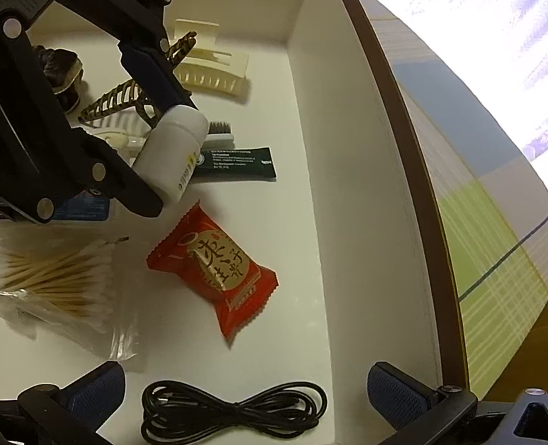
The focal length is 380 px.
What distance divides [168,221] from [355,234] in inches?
4.34

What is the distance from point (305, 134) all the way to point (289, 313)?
13.2 centimetres

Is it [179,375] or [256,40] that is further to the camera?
[256,40]

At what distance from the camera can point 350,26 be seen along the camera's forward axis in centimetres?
20.0

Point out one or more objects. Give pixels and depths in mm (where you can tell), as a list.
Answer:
- dark green sachet (236, 165): 250 mm
- cream hair clip (213, 65): 265 mm
- checked cloth (495, 247): 300 mm
- coiled black cable (234, 413)
- red snack packet (216, 272): 194 mm

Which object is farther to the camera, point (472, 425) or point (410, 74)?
point (410, 74)

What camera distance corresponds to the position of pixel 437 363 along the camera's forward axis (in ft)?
0.40

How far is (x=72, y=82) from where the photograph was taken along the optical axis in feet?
0.73

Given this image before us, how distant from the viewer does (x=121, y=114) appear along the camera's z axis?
0.25m

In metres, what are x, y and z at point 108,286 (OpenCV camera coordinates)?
(-0.089, 0.033, 0.190)

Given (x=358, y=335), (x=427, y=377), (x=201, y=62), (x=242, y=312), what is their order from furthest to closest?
(x=201, y=62)
(x=242, y=312)
(x=358, y=335)
(x=427, y=377)

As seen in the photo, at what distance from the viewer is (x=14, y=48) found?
0.09m

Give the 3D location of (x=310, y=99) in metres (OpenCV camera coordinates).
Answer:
(0.027, -0.090, 0.267)

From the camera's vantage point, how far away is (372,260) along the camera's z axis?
175 mm

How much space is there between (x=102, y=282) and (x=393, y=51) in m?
0.37

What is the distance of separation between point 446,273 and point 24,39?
0.525 ft

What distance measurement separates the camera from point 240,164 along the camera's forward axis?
251 millimetres

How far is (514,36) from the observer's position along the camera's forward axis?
0.94 m
